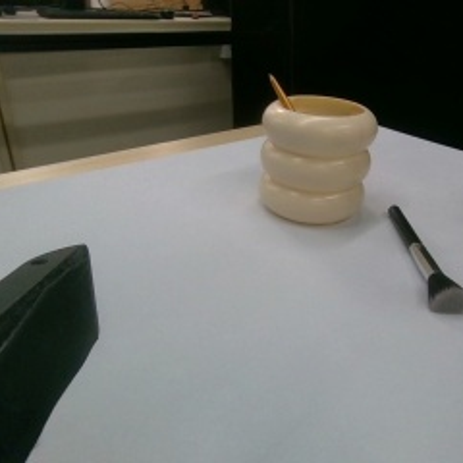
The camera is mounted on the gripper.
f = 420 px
Would the cream ringed cup make it through a 0.2 metres-wide passage?

yes

the depth at the cream ringed cup? Give it in metres. Round it. Digits only.

0.35

What is the depth value of the black-handled makeup brush? Give it in metres. Round it. Digits only.

0.32

